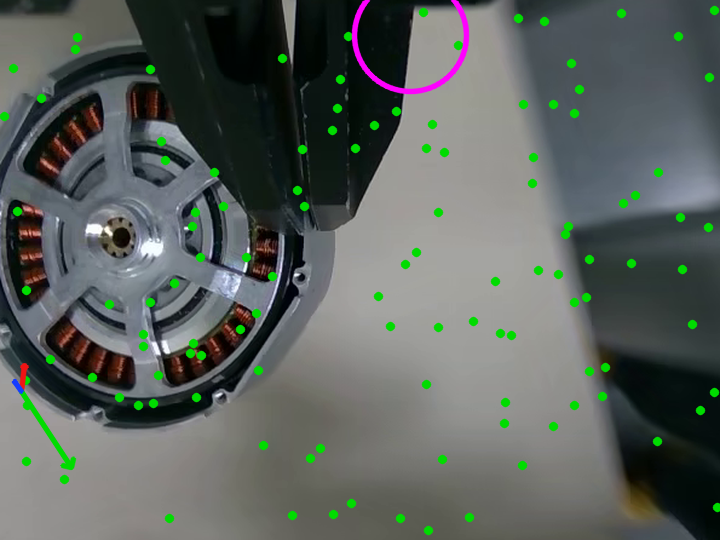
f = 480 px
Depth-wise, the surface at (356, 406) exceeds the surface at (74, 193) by four centimetres.
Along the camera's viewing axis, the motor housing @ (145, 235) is eleven centimetres out.
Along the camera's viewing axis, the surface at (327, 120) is six centimetres out.
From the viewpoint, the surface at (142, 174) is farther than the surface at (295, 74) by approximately five centimetres.
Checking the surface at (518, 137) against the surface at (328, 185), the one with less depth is the surface at (328, 185).
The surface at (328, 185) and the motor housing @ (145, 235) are five centimetres apart.
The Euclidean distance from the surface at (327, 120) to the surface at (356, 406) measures eleven centimetres.
